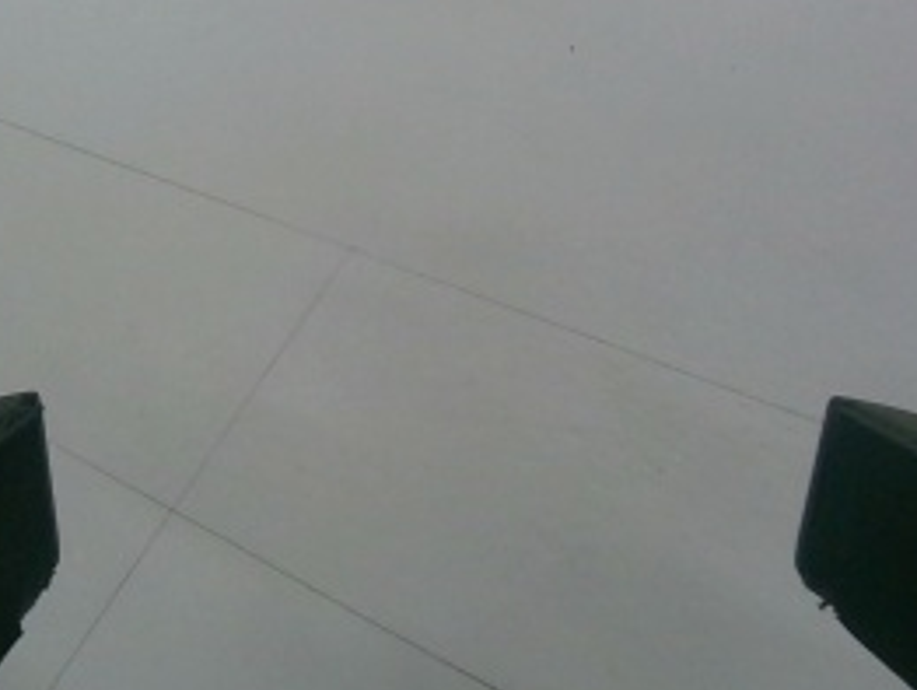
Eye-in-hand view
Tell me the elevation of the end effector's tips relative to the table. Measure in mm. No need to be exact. 79
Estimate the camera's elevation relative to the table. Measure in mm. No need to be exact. 181
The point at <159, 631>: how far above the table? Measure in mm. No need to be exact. 0
